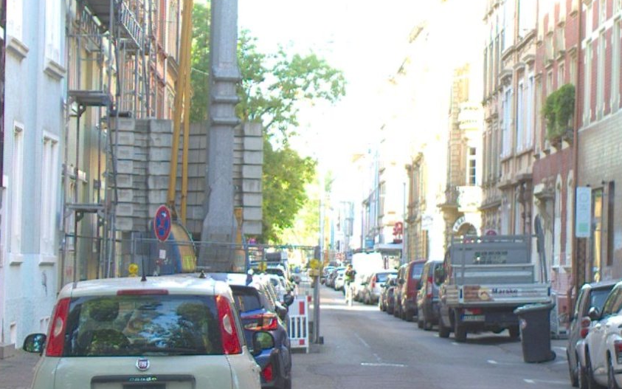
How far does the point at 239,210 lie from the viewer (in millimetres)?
49304

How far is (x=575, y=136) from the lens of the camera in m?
72.4

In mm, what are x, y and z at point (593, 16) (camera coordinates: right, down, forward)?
(7851, -4909, 70821)

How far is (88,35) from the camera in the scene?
45.6 metres

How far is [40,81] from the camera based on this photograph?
40.2 m

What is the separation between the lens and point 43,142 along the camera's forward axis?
135 feet

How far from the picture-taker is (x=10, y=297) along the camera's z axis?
3720 cm

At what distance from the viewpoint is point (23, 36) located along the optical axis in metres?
37.4

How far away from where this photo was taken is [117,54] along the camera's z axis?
54892 millimetres

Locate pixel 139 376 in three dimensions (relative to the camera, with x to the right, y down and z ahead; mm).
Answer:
(-1138, 1201, 16696)

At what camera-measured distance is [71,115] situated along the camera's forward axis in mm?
43653

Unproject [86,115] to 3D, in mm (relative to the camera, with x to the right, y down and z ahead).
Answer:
(-4036, -1411, 45495)
